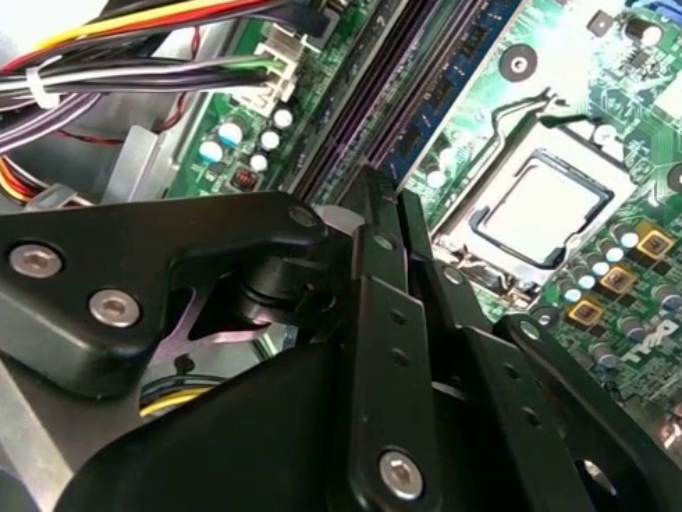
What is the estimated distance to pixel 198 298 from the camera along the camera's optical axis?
0.328 feet

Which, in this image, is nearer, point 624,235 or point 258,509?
point 258,509

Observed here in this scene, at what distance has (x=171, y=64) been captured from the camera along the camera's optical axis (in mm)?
132

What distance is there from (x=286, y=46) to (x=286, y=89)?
13 millimetres

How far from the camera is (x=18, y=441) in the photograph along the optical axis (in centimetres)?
7.1

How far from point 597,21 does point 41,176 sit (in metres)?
0.206

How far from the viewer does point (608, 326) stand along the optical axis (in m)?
0.228

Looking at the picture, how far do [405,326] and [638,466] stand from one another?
0.152 ft

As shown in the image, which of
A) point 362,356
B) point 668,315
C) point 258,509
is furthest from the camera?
point 668,315

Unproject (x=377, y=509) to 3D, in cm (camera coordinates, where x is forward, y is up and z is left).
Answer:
(6.1, -2.8, -0.4)

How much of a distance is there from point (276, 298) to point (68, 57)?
7.5 centimetres

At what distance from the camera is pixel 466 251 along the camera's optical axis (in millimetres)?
206

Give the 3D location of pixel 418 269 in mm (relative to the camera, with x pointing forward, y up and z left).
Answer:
(133, -3, -19)

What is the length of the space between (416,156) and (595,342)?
0.390 feet

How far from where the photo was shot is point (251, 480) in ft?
0.214

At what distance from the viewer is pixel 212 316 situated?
112mm

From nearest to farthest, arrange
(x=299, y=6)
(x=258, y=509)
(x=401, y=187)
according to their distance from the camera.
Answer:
(x=258, y=509), (x=299, y=6), (x=401, y=187)

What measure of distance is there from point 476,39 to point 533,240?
2.97 inches

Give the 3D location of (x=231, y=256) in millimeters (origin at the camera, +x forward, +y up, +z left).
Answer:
(100, 0, 20)

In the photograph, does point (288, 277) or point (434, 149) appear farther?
point (434, 149)

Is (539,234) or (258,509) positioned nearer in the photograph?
(258,509)

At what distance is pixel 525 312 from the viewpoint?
0.220 m

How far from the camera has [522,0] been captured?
0.159 meters
